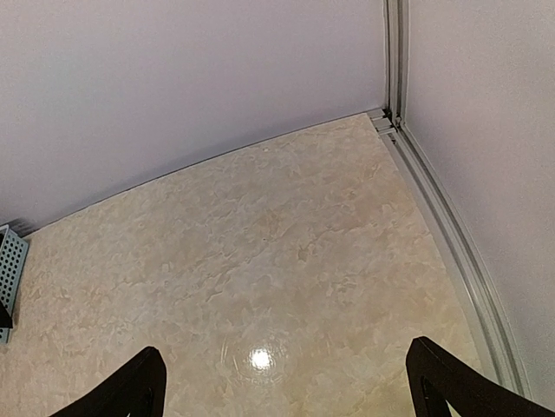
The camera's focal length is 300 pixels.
(1) Estimate depth: the spot at pixel (x=189, y=198).
A: 23.6 cm
B: 5.2 cm
C: 50.1 cm
D: 11.1 cm
Solution: C
(2) I'd like to know which is nearer the camera: the spot at pixel (x=487, y=57) or the spot at pixel (x=259, y=367).
A: the spot at pixel (x=259, y=367)
B: the spot at pixel (x=487, y=57)
Solution: B
(3) How far from the camera would you say the spot at pixel (x=270, y=309) is?
A: 23.2 cm
B: 57.3 cm
C: 36.5 cm
D: 14.8 cm
Solution: C
